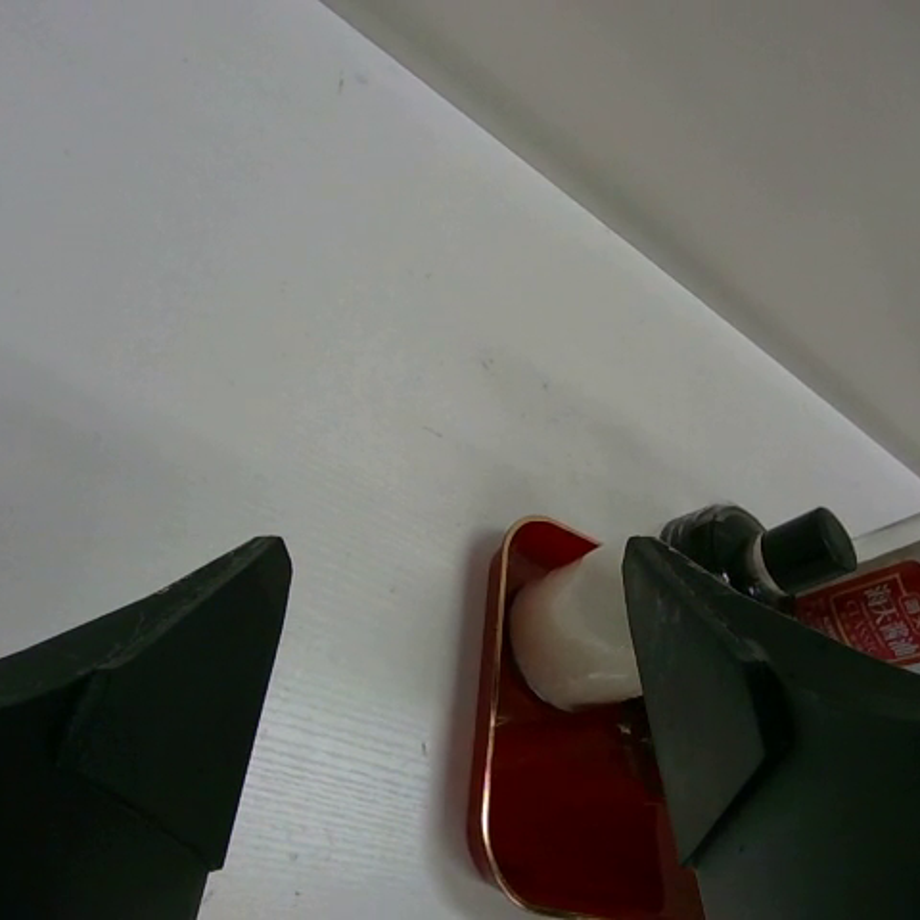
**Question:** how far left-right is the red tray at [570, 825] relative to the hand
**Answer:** 4.5 centimeters to the right.

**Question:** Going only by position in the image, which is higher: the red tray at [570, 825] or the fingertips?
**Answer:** The fingertips.

